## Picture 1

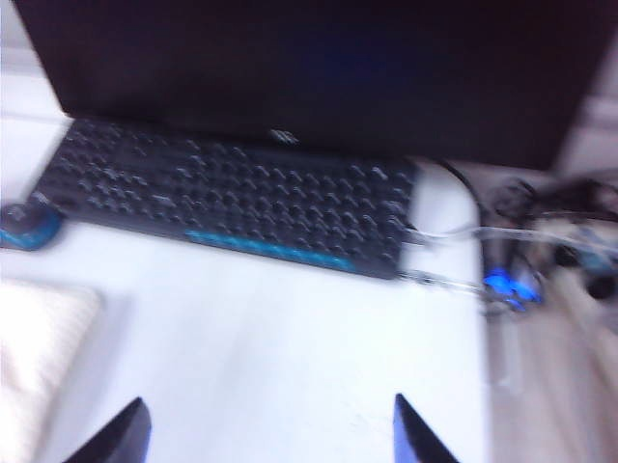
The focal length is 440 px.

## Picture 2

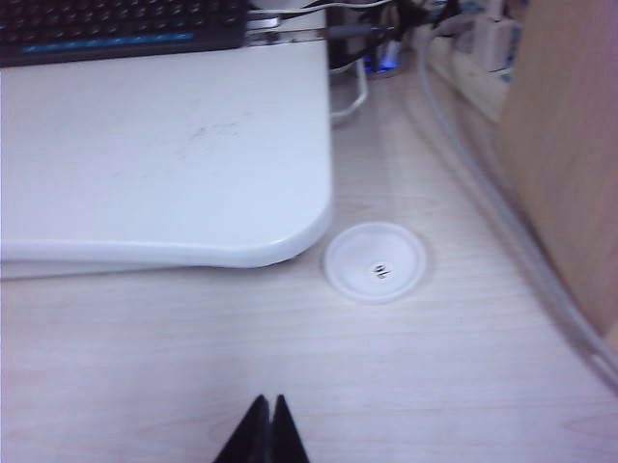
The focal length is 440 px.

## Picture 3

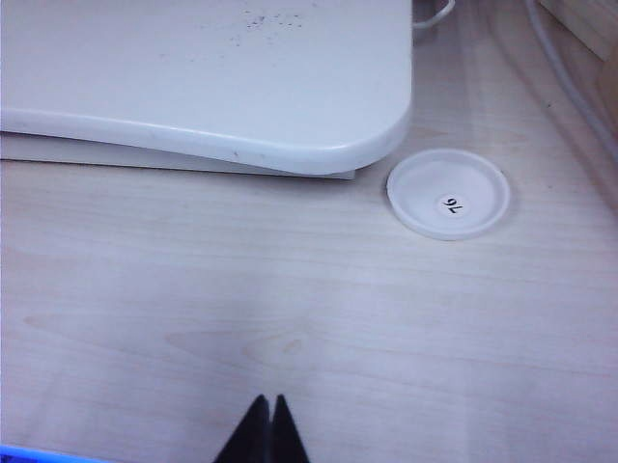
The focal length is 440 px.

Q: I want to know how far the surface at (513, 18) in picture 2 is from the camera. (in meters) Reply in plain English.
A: It's about 0.387 m away.
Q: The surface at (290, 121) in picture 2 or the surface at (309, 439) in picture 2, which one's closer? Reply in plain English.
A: I'd say the surface at (309, 439) in picture 2.
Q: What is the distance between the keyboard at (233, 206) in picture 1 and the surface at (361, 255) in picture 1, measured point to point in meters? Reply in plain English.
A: It comes to 0.149 m.
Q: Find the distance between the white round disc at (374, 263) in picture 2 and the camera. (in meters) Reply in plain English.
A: Looks like 0.304 m.
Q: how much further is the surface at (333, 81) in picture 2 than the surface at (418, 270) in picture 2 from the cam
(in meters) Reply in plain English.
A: The surface at (333, 81) in picture 2 is farther by 0.188 m.
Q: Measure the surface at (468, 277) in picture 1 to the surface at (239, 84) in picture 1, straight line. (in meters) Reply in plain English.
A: Roughly 0.299 m.
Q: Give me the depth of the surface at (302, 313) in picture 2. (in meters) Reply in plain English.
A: 0.283 m, roughly.
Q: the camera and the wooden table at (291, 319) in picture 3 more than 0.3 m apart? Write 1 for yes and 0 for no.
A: 0
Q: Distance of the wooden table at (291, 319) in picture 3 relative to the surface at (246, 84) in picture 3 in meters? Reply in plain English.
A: About 0.135 m, straight-line.
